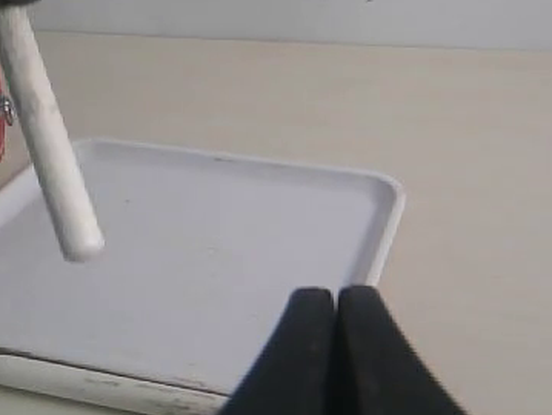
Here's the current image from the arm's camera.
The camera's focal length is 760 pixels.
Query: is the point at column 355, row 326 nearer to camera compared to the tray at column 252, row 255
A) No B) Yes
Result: B) Yes
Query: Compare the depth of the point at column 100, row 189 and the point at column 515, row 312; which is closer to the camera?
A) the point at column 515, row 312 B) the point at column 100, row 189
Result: A) the point at column 515, row 312
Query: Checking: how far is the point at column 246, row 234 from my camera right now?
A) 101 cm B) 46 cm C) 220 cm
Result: B) 46 cm
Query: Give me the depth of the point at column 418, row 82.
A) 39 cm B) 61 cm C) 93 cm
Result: B) 61 cm
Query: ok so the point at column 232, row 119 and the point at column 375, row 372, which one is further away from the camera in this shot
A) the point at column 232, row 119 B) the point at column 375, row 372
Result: A) the point at column 232, row 119
